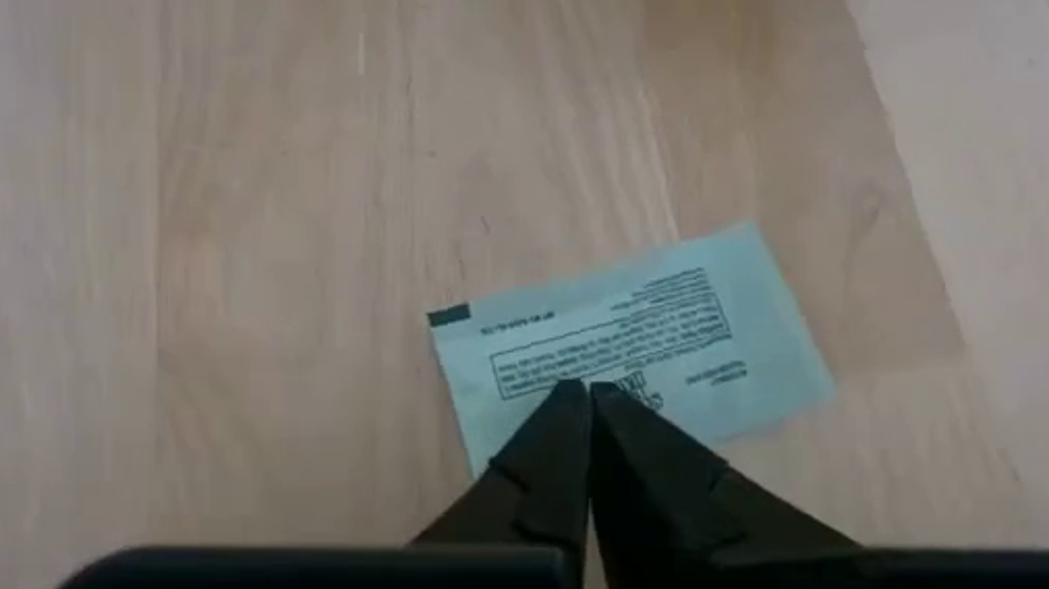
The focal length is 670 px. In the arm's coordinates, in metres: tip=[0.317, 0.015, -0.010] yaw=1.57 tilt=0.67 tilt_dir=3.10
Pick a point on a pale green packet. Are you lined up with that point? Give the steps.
Pale green packet: pixel (629, 341)
Going straight down, the gripper lands at: (580, 409)
Error right in the picture ≈ 0.009 m
Error up in the picture ≈ 0.012 m
Picture right, in the arm's axes = (cos(yaw), sin(yaw)) = (cos(1.57), sin(1.57)) = (0.001, 1.000)
Picture up, in the arm's axes = (-sin(yaw), cos(yaw)) = (-1.000, 0.001)
Move = error right · picture right + error up · picture up = 0.009 · (0.001, 1.000) + 0.012 · (-1.000, 0.001) = (-0.012, 0.009) m
New position = tip + move = (0.317, 0.015) + (-0.012, 0.009) = (0.305, 0.024) m
Length of the move = √((-0.012)² + 0.009²) = 0.015 m
Lined up (within 0.02 m)? 0.015 < 0.02, so yes
